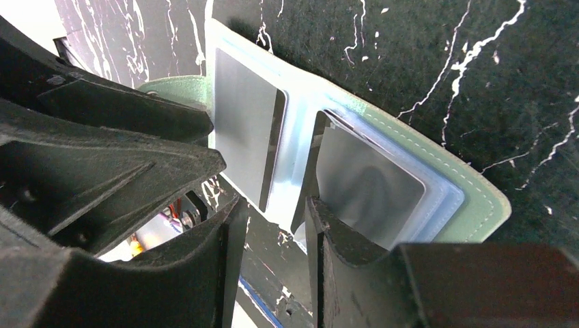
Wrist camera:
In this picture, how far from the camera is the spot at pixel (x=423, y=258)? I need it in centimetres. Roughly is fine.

Depth: 3 cm.

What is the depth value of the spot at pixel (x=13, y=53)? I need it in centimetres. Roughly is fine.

The depth is 13 cm.

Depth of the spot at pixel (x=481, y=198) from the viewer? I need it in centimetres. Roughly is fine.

9 cm.

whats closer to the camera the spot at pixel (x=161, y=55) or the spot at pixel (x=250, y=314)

I'd say the spot at pixel (x=161, y=55).

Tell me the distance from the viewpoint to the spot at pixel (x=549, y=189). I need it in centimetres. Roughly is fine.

Somewhere near 8 cm.

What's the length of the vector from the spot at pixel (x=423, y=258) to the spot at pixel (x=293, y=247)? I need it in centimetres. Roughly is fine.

Somewhere around 17 cm.

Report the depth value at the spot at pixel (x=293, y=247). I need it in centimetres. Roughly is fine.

About 20 cm.

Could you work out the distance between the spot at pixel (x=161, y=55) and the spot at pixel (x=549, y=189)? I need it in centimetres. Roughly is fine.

I'd say 24 cm.

